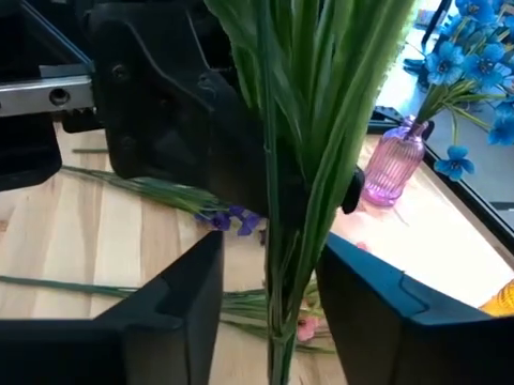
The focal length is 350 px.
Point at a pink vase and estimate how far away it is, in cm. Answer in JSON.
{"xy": [399, 151], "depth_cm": 45.9}
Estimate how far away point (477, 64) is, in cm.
30.2
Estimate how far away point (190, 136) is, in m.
0.107
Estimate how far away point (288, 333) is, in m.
0.106
